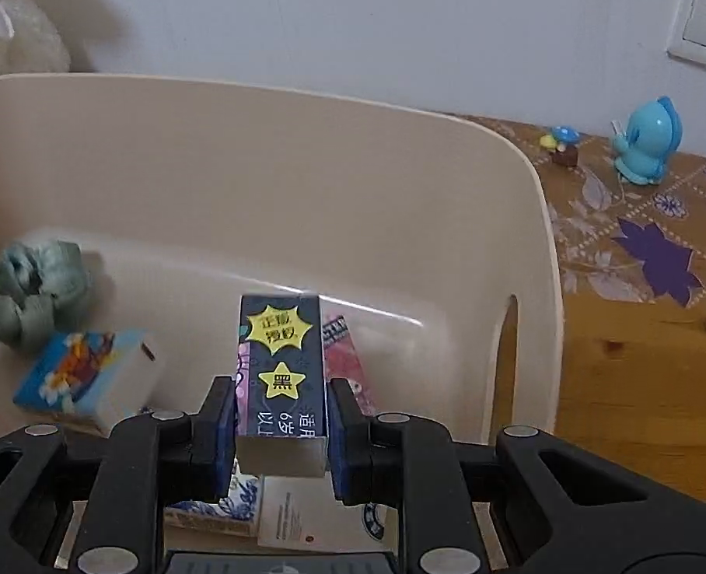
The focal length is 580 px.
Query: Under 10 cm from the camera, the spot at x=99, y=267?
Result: no
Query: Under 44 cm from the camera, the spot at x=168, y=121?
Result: yes
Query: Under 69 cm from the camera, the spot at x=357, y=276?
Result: yes
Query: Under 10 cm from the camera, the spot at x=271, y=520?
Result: no
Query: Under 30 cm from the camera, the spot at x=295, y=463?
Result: yes
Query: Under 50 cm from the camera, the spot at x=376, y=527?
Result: yes
